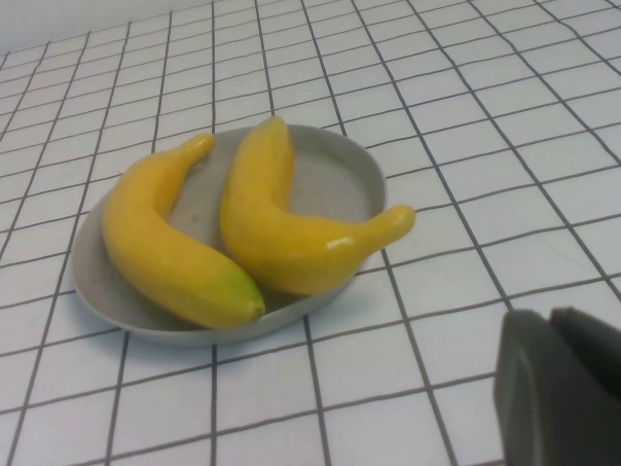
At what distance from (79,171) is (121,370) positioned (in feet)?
0.720

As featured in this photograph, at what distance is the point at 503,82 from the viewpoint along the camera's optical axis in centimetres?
46.1

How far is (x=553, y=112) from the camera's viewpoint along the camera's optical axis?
41.8cm

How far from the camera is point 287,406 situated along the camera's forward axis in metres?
0.278

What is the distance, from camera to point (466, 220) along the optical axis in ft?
1.153

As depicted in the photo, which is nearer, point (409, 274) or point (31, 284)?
point (409, 274)

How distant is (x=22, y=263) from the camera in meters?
0.401

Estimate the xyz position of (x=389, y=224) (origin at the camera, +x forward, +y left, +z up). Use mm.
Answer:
(278, -35, 4)

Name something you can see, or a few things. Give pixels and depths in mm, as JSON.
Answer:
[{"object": "grey plate", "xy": [334, 173], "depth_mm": 402}, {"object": "bananas", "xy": [170, 246], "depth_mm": 315}]

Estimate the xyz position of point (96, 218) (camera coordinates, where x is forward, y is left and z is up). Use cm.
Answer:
(39.0, 13.3, 0.9)

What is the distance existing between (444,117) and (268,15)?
0.298 meters

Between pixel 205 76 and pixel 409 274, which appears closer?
pixel 409 274

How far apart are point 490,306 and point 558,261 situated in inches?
1.77

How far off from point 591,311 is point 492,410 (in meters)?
0.072

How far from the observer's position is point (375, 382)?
0.915 ft

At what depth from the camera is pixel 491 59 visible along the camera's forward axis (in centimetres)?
49.1

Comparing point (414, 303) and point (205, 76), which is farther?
point (205, 76)

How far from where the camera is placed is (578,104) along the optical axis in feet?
1.377
